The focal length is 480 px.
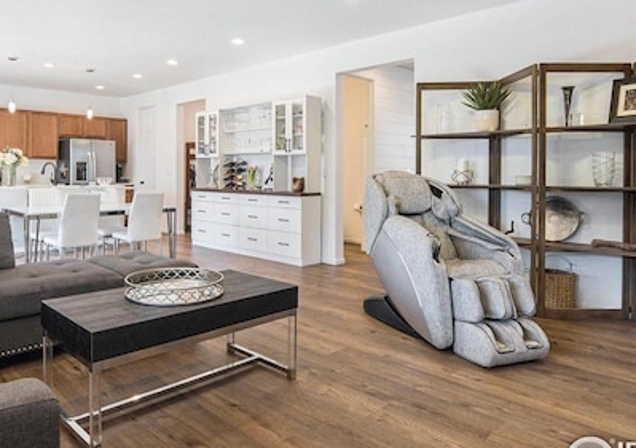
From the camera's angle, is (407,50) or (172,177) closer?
(407,50)

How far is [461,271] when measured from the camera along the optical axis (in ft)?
10.5

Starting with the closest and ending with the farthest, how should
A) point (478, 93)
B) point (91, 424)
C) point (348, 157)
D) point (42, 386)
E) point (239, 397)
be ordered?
point (42, 386) < point (91, 424) < point (239, 397) < point (478, 93) < point (348, 157)

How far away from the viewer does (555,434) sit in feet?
7.43

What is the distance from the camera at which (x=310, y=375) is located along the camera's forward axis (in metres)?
2.70

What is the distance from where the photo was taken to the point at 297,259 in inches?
225

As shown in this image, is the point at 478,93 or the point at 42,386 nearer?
the point at 42,386

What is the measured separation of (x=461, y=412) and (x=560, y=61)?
3.11m

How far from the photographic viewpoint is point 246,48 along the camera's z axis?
216 inches

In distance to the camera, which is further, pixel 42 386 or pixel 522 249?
pixel 522 249

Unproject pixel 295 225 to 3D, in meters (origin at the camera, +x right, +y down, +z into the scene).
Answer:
(-0.29, 0.00, 5.69)

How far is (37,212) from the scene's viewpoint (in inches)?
164

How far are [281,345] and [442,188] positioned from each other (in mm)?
1715

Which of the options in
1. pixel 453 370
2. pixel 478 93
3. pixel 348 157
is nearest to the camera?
pixel 453 370

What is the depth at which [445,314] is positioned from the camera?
3066 mm

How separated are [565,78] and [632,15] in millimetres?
603

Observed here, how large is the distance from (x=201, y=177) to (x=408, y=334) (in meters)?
4.57

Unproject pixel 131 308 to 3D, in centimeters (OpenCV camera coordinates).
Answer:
(-83, 37, 204)

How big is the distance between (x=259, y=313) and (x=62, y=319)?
90 cm

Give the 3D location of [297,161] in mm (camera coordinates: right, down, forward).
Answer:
(-290, -808, 6070)

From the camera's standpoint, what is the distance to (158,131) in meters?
8.17

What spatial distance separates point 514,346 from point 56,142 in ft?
25.3

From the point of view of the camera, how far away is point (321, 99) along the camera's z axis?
18.8 ft
